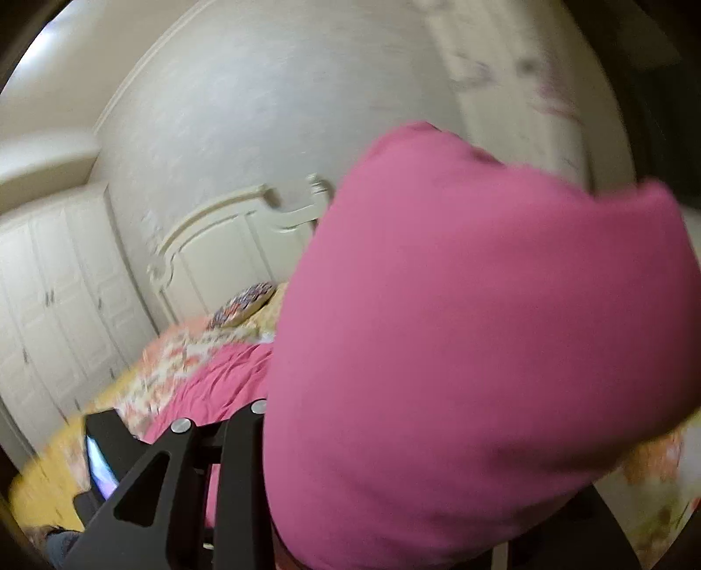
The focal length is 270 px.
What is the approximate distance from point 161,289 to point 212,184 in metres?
0.959

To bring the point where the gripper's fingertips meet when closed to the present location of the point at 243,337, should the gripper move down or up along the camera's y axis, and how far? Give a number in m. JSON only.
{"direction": "down", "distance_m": 0.083}

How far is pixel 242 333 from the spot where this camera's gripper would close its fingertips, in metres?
0.616

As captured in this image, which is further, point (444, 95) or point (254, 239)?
point (254, 239)

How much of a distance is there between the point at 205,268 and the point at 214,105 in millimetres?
989

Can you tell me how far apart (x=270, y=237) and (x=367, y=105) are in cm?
78.7

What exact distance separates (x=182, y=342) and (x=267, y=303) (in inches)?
21.01

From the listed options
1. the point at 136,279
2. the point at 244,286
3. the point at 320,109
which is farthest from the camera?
the point at 136,279

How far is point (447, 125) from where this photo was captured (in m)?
0.948

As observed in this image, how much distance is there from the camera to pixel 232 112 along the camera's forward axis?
112.4 centimetres

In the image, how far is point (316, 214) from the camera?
1.187m

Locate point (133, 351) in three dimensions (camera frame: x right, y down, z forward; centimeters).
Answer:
(-182.2, 50.7, 167.4)

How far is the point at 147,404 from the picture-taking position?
1.352ft

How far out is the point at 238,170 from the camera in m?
1.254

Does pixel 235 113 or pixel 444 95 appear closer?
pixel 444 95

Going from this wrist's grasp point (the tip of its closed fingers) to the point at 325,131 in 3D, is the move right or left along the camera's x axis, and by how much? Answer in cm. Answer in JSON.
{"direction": "left", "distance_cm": 12.5}

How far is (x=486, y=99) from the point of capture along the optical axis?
0.627m

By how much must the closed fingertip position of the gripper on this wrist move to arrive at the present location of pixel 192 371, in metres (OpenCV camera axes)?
(-0.363, 0.144, 0.387)

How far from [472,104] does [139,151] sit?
2.147m

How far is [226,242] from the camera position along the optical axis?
138.0cm

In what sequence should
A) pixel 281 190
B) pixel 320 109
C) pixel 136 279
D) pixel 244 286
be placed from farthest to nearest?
pixel 136 279
pixel 244 286
pixel 281 190
pixel 320 109

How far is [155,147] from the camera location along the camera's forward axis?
1.307 meters

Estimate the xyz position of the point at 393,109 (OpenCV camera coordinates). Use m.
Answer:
(0.176, -0.783, 0.977)

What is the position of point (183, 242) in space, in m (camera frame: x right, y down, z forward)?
(-1.067, -0.304, 1.455)

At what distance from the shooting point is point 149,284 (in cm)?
179.5

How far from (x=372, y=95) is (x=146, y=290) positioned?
221.4 cm

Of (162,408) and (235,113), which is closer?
(162,408)
